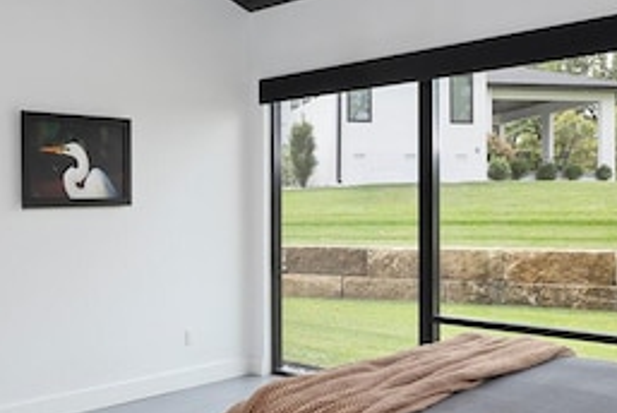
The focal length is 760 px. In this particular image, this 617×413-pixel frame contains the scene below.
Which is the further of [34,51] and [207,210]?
[207,210]

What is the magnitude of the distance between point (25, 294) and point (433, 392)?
2766mm

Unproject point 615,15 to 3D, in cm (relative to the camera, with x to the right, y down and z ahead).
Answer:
(152, -97, 417)

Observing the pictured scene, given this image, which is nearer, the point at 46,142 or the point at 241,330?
the point at 46,142

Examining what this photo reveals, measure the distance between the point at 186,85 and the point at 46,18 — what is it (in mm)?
1176

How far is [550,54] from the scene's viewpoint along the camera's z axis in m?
4.37

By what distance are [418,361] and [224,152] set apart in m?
3.11

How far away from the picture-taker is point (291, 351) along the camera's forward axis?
19.1ft

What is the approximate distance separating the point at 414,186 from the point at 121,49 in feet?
6.93

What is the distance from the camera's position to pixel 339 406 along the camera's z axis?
2.24 m

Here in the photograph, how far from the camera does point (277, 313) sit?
19.1ft

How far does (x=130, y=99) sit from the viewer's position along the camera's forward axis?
195 inches

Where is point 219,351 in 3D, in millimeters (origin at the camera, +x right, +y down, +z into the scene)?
(-679, 1079, 5615)

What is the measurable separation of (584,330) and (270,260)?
2.25m

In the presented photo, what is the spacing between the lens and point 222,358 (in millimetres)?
5626

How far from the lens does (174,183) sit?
527 cm

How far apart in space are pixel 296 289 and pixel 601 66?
2.57 m

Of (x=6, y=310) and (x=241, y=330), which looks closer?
(x=6, y=310)

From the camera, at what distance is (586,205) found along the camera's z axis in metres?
4.45

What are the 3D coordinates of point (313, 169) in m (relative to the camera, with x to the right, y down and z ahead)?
(0.01, -0.27, 5.68)

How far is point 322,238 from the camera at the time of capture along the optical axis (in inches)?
222
